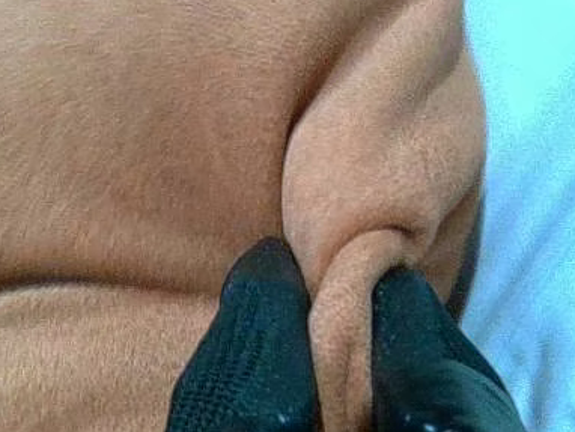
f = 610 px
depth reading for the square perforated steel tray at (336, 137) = can't see any square perforated steel tray
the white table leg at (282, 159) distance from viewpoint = can't see any white table leg
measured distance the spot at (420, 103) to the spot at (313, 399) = 0.061 meters
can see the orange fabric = yes
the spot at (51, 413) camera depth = 0.094 meters
